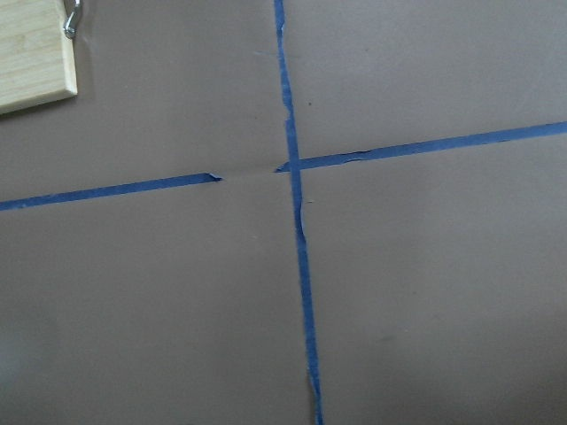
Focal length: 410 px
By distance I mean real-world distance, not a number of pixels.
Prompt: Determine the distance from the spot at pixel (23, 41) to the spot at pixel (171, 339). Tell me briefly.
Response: It comes to 354 millimetres.

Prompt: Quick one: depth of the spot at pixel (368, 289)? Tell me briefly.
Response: Looks like 379 millimetres.

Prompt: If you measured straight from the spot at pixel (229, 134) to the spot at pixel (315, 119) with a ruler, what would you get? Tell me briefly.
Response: Around 86 millimetres, point to point.

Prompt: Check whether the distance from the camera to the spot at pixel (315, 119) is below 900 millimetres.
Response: yes

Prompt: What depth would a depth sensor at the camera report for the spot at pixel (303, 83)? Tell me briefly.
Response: 400 millimetres.

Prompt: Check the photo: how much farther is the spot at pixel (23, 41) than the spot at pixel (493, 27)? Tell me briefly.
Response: Estimated 62 millimetres.

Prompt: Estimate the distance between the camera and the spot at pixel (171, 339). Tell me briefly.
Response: Its depth is about 404 millimetres.

